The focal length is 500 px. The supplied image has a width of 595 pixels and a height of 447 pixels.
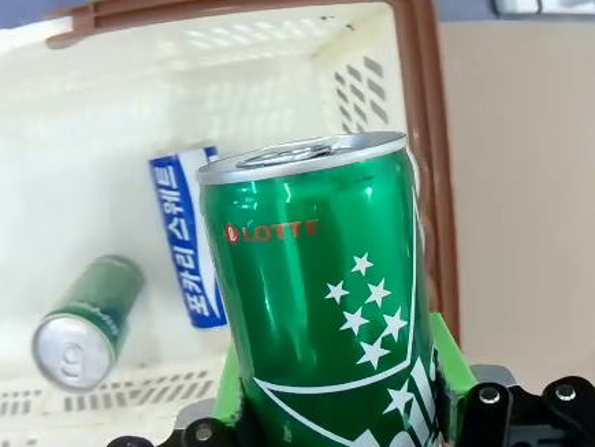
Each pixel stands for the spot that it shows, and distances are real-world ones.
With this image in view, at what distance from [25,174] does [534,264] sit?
1.521ft

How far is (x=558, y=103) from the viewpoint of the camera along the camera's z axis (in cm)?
41.5

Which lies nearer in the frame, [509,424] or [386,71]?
[509,424]

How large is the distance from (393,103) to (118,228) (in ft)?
0.837

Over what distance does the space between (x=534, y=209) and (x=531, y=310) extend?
0.103 metres

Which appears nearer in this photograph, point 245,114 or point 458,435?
point 458,435

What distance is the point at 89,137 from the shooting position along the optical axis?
1.192ft

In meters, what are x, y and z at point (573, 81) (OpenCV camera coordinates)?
(0.265, -0.135, 0.413)

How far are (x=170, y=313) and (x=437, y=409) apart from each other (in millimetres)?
316

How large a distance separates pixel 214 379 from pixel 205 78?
9.22 inches

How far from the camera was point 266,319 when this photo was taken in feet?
0.336

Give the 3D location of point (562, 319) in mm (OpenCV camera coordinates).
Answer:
(276, 102, 462)

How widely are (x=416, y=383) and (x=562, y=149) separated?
402 millimetres

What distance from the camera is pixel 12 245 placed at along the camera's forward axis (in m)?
0.370

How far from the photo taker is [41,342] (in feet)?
0.853

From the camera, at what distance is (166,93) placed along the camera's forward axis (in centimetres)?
36.5

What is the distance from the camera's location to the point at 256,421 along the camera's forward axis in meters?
0.115

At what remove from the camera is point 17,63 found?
0.201 metres

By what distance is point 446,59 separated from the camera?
0.393 m

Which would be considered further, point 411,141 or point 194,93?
point 194,93

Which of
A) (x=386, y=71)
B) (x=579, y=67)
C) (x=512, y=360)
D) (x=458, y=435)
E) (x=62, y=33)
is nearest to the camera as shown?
(x=458, y=435)

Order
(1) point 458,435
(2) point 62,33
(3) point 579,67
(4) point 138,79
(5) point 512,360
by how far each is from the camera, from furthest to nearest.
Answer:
1. (5) point 512,360
2. (3) point 579,67
3. (4) point 138,79
4. (2) point 62,33
5. (1) point 458,435

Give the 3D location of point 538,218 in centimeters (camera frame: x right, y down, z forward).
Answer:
(22.8, -0.4, 43.4)
